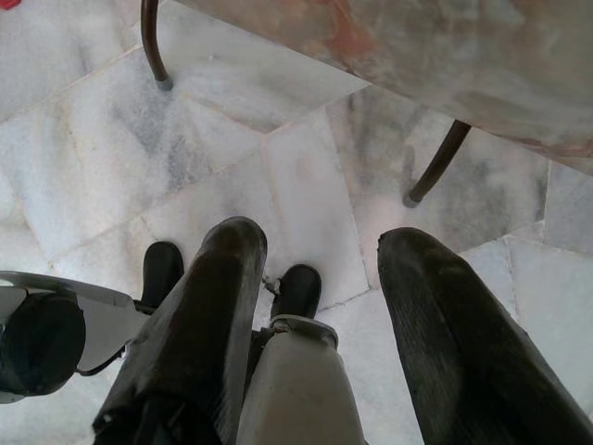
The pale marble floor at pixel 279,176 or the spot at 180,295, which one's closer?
the spot at 180,295

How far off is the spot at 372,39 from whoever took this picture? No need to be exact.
289 millimetres

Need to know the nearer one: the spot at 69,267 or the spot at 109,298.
the spot at 109,298

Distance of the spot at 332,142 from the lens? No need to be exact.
645 millimetres

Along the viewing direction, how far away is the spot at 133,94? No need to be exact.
673 millimetres

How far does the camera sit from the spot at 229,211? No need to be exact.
658 millimetres

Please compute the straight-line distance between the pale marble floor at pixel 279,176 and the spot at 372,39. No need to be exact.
379 millimetres

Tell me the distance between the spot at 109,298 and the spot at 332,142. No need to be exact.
417 millimetres

